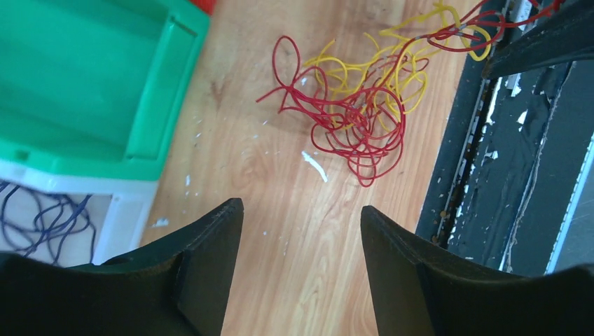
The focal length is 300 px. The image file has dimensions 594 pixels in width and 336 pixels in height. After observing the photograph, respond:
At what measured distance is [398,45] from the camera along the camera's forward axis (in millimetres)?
257

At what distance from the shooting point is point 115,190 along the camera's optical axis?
19.1 centimetres

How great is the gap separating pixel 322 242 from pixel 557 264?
0.841 feet

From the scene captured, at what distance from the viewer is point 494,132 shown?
285 mm

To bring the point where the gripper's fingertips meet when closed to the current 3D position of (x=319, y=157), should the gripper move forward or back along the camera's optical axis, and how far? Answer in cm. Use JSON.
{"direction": "forward", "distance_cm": 11.3}

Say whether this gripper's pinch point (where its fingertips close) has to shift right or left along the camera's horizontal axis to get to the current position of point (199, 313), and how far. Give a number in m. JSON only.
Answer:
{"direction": "left", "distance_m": 0.030}

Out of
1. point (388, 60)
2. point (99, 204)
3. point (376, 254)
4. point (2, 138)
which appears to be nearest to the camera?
point (376, 254)

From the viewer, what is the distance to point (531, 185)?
29.5 centimetres

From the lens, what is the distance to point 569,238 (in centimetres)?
31.2

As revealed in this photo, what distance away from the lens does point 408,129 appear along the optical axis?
0.889 ft

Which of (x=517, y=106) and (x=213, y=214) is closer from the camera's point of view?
(x=213, y=214)

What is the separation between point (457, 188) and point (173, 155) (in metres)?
0.261

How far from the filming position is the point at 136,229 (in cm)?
21.5

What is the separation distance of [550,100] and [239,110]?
0.291 m

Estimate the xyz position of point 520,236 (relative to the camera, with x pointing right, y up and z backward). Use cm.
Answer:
(22.1, -6.7, -30.3)

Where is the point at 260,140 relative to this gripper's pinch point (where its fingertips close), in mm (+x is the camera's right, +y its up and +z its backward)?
(-34, 44, -103)

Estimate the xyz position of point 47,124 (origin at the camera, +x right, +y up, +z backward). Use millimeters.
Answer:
(-187, 34, -219)

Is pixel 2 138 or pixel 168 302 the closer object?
pixel 168 302

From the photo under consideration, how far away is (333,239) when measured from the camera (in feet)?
0.903

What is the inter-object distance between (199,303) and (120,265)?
3.2cm

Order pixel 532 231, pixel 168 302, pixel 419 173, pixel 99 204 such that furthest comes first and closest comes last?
pixel 532 231 → pixel 419 173 → pixel 99 204 → pixel 168 302

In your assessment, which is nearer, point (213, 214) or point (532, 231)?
point (213, 214)

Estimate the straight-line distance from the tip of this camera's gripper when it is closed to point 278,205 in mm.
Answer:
116

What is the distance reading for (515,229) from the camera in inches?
11.84

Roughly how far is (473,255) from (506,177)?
0.274ft

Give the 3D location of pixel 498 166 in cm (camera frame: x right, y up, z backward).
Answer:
(19.0, 0.5, -29.0)

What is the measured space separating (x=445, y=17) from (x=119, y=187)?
289mm
